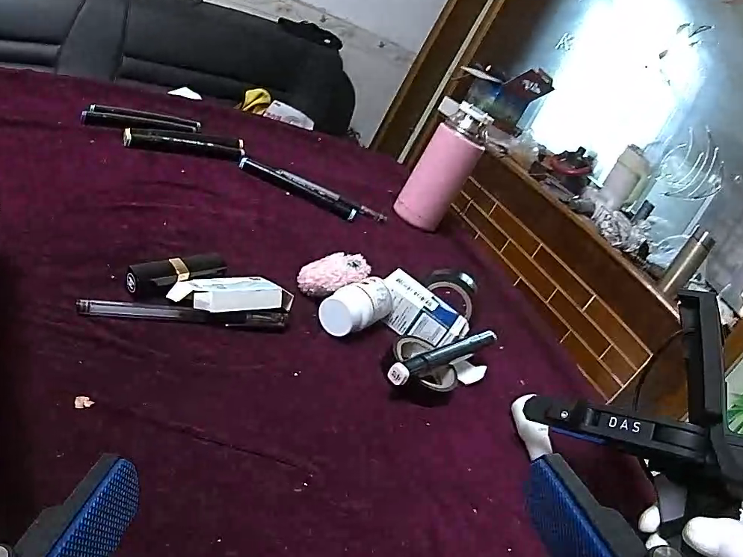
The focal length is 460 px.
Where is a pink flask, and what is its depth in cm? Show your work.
Pixel: (451, 155)
Edges: (422, 153), (466, 180)
Size in the image = √((466 − 422)² + (180 − 153)²) = 52 px
Actual size ≈ 6.5 cm
Distance = focal length × actual size ÷ size in the image = 460 × 6.5 ÷ 52 = 57.5 cm
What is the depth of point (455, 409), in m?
0.327
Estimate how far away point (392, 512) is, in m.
0.231
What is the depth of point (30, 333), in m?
0.208
